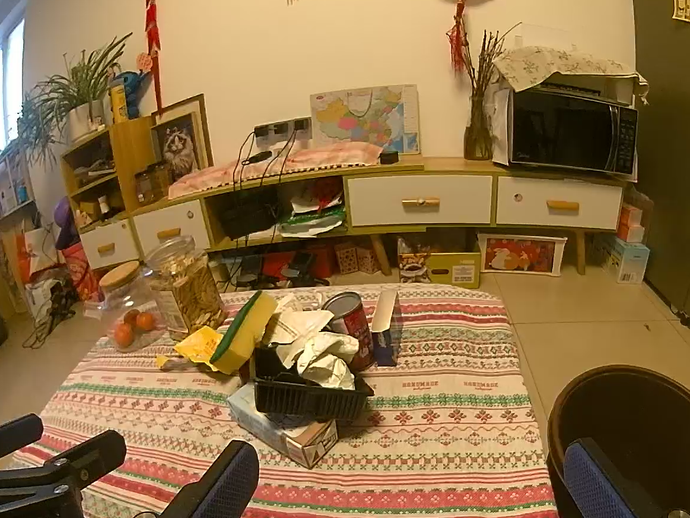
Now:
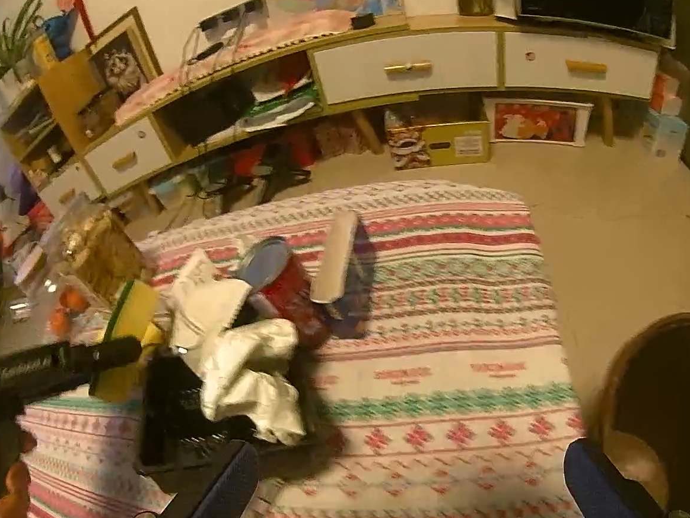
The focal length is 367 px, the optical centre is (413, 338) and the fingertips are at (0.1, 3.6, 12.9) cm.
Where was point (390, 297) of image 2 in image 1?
[412, 346]
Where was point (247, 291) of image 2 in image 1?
[331, 316]
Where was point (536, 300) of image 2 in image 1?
[506, 353]
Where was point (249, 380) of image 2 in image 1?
[330, 358]
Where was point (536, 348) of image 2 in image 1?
[505, 377]
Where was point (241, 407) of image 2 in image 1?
[321, 373]
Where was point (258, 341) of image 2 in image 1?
[338, 341]
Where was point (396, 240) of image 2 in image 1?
[416, 316]
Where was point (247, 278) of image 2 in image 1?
[330, 310]
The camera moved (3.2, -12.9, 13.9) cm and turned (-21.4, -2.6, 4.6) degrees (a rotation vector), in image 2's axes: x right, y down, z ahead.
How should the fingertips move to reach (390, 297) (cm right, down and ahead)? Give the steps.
Match in image 1: (412, 346)
Lens distortion: small
With the camera's turn undone = (412, 346) rotated by (21.4, 2.6, -4.6) degrees = (424, 203)
Shift in y = 203 - 297 = -94 px
Pixels from centre = 203 - 338 = -135 px
Depth = (focal length * move down - pixels from centre * move ahead) / shift = (367 * (-12.9) - (-135) * 13.9) / (-94) = (-4734.3 - (-1876.5)) / (-94) = -2857.8 / (-94) = 30.4 cm
Right of the camera = (x - centre x) * depth / focal length = (390 - 413) * 30.4 / 367 = -1.9 cm
Down from the camera = (y - centre y) * depth / focal length = (297 - 338) * 30.4 / 367 = -3.4 cm
Offset = (right, down, depth) - fingertips = (-1.9, -3.4, 30.4) - (0.1, 3.6, 12.9) = (-2.0, -7.0, 17.5) cm
Between the fingers? no
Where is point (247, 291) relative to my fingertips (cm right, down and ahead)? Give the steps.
Match in image 1: (331, 316)
Lens distortion: noticeable, but triangulation still works here
With the camera's turn undone = (331, 316) rotated by (21.4, 2.6, -4.6) degrees = (334, 176)
Shift in y = 176 - 291 = -115 px
Pixels from centre = 176 - 338 = -162 px
Depth = (focal length * move down - pixels from centre * move ahead) / shift = (367 * (-12.9) - (-162) * 13.9) / (-115) = (-4734.3 - (-2251.8)) / (-115) = -2482.5 / (-115) = 21.6 cm
Right of the camera ≈ -10.6 cm
Down from the camera ≈ -3.0 cm
Offset = (right, down, depth) - fingertips = (-10.6, -3.0, 21.6) - (0.1, 3.6, 12.9) = (-10.7, -6.6, 8.7) cm
Between the fingers? no
